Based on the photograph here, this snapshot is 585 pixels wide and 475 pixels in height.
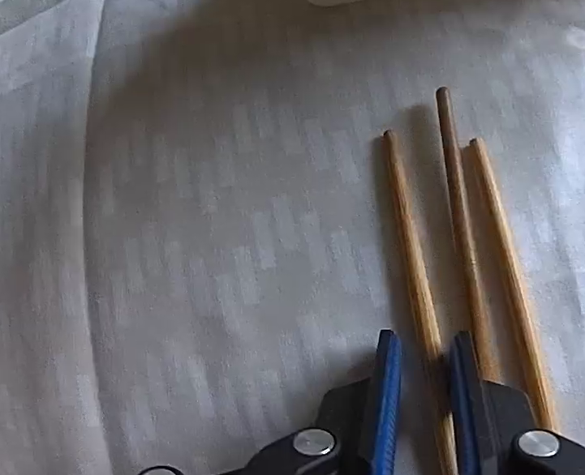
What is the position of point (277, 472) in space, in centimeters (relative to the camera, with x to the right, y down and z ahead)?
(-0.4, 3.7, 7.4)

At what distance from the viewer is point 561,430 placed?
4.41 inches

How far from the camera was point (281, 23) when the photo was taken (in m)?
0.15

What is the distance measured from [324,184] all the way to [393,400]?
0.07 m

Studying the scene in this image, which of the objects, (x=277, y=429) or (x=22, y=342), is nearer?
(x=277, y=429)

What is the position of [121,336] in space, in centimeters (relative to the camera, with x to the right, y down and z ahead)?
(-5.3, 2.9, 14.4)

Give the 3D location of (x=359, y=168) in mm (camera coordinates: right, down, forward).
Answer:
(18, -19, 137)

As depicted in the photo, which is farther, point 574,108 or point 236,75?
point 236,75

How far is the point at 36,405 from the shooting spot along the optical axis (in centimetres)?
14.8

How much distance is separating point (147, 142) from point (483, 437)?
128mm

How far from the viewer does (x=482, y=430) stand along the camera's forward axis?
7.7 centimetres

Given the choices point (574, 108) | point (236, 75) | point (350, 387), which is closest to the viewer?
point (350, 387)

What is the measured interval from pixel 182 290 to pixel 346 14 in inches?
3.82

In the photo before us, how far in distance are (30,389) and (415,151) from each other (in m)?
0.15

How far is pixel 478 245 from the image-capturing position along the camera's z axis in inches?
4.95

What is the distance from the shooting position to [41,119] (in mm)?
167

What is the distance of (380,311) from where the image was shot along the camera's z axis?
12.9 cm

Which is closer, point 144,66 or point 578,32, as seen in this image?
point 578,32

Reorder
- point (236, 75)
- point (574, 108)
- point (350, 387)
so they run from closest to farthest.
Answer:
1. point (350, 387)
2. point (574, 108)
3. point (236, 75)

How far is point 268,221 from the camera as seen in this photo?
0.14 m

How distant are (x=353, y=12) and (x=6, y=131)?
13.7 cm

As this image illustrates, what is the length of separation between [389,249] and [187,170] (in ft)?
0.21

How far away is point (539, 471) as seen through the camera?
65 millimetres
